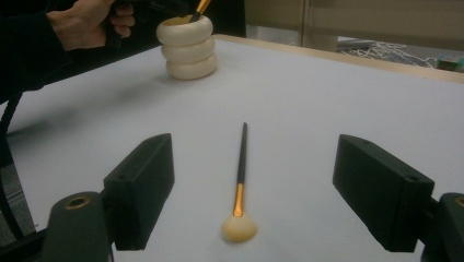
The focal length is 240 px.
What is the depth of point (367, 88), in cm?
36.0
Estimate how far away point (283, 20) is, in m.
1.801
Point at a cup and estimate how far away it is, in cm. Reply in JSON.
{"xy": [186, 38], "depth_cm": 40.9}
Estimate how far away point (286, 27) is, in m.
1.825
